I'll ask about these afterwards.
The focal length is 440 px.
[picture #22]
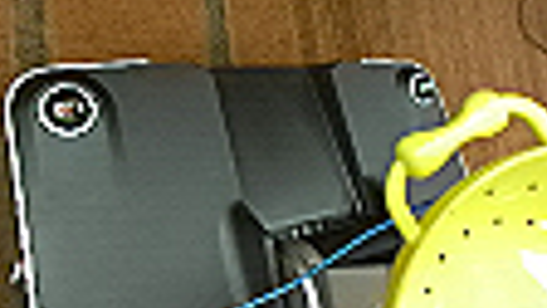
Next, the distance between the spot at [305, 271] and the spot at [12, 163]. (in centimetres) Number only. 30.7
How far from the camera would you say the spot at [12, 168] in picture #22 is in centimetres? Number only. 45.5
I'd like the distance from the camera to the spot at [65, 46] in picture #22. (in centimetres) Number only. 77.2
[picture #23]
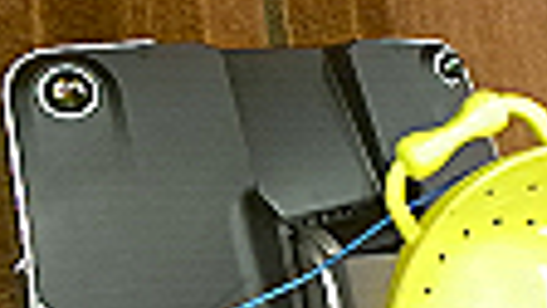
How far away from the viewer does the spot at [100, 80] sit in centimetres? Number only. 46.6
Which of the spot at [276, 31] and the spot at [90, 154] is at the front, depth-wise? spot at [90, 154]
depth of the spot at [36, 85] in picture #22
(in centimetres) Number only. 48.2
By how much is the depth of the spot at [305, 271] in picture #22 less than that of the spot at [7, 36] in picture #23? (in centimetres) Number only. 27.2
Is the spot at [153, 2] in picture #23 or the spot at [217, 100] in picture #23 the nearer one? spot at [217, 100] in picture #23
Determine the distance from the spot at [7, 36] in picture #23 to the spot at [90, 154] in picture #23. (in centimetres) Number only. 39.4
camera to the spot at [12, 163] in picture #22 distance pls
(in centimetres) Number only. 45.5
